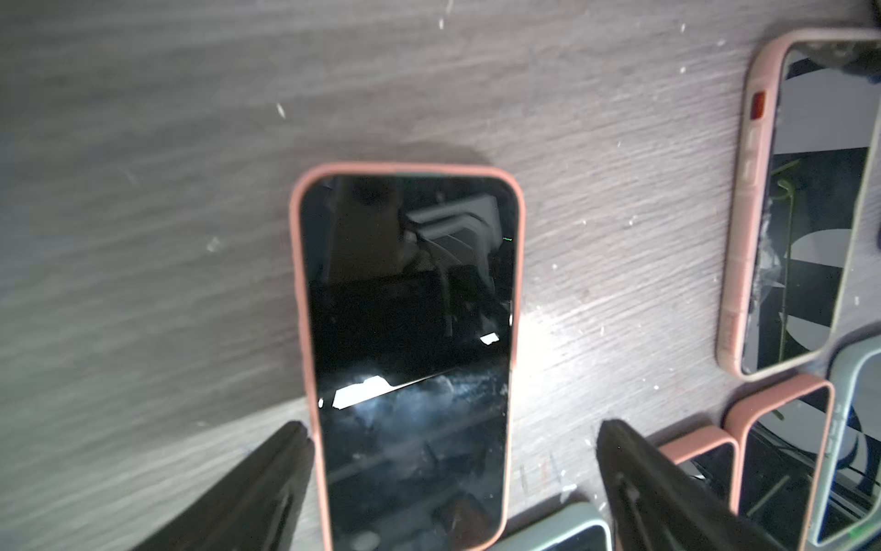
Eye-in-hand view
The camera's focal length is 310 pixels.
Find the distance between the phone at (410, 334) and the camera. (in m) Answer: 0.104
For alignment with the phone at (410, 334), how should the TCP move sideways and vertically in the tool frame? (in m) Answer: 0.013 left, then 0.022 up
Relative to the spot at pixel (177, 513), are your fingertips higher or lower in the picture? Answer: higher
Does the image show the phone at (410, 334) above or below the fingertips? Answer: above
